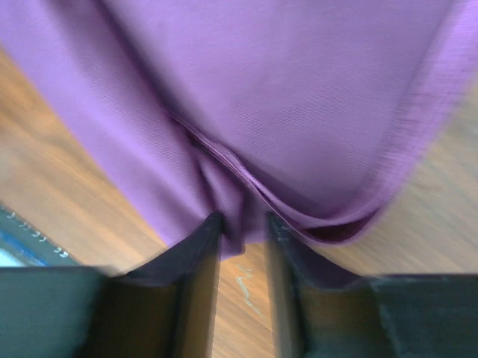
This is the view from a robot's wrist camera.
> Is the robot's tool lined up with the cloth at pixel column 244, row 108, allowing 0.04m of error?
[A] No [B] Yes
[A] No
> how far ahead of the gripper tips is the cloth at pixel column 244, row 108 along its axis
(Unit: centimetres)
1.8cm
